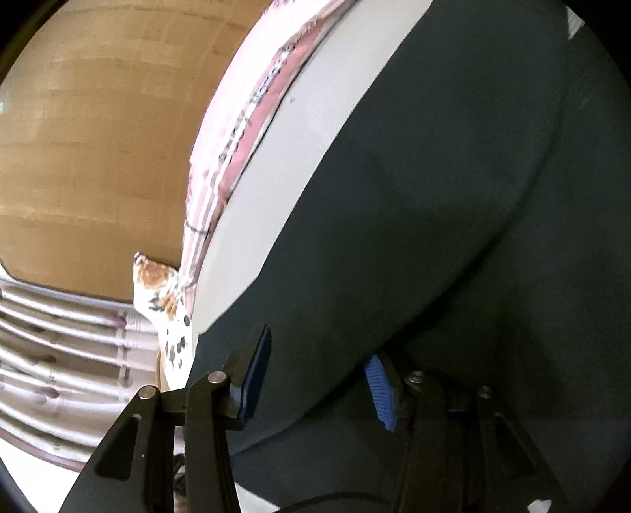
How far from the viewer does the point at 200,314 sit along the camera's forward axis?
1.852ft

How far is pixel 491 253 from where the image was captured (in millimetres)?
75

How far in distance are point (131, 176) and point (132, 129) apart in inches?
5.84

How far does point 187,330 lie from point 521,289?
0.882 m

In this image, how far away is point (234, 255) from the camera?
348mm

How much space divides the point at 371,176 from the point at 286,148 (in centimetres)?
15.9

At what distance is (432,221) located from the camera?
95 mm

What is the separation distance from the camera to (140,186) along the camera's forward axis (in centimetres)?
52.9

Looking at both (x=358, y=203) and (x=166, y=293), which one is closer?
(x=358, y=203)

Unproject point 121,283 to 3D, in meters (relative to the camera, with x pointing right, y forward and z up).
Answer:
(-0.894, 0.870, -0.075)

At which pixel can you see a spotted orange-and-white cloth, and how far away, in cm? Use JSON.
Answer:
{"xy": [165, 308], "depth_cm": 85.3}

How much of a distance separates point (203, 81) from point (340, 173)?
46.2 centimetres

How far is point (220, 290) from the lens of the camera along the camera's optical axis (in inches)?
15.52

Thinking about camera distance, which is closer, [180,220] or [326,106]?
[326,106]

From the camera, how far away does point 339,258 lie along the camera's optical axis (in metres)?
0.136

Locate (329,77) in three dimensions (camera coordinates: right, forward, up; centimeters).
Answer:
(1.7, 19.4, 19.7)

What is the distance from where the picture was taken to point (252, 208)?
30.8cm

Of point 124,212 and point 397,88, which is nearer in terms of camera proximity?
point 397,88

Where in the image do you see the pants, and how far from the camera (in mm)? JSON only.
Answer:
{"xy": [434, 197], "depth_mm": 95}
